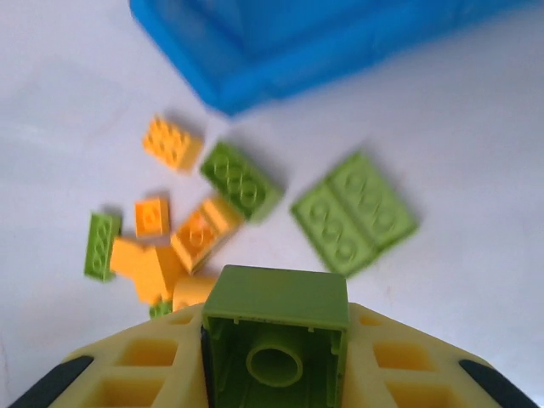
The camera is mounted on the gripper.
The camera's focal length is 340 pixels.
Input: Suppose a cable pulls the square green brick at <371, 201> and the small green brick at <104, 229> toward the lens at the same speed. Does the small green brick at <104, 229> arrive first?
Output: no
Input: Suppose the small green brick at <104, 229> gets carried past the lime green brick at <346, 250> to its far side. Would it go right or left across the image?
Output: right
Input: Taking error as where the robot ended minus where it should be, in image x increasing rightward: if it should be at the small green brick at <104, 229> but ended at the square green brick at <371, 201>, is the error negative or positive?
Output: positive
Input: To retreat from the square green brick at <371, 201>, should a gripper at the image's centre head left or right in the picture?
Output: left
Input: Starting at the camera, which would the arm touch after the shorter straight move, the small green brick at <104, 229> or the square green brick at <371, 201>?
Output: the square green brick
